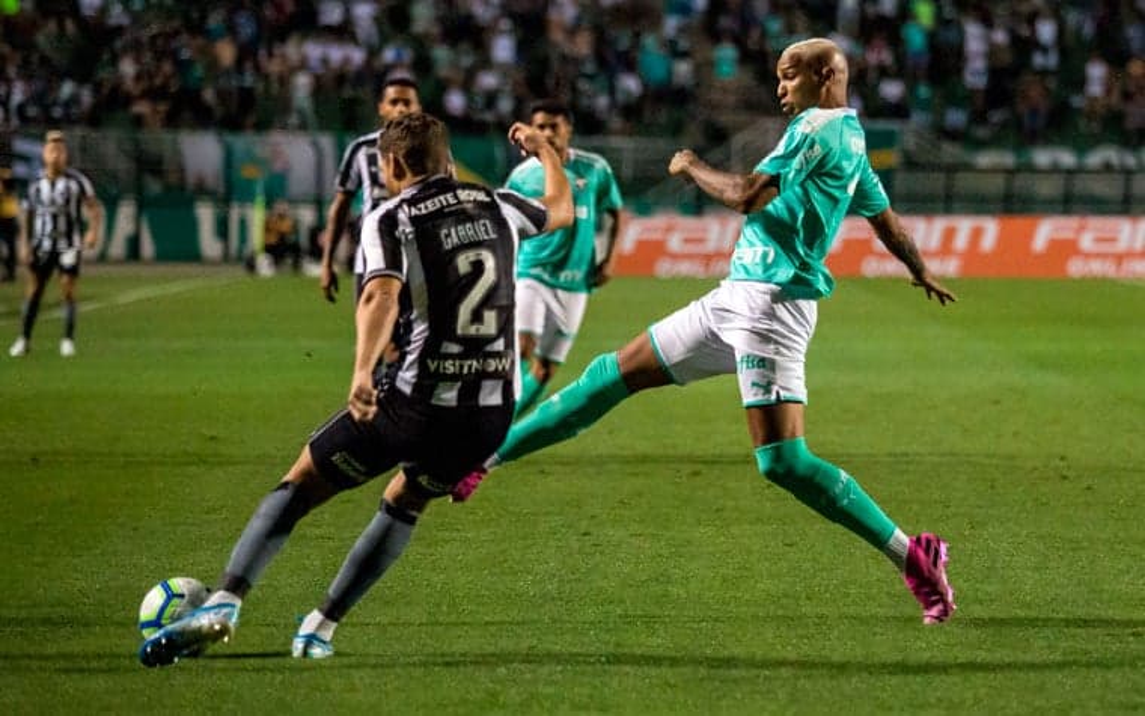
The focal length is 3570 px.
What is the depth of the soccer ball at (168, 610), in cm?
1210.9
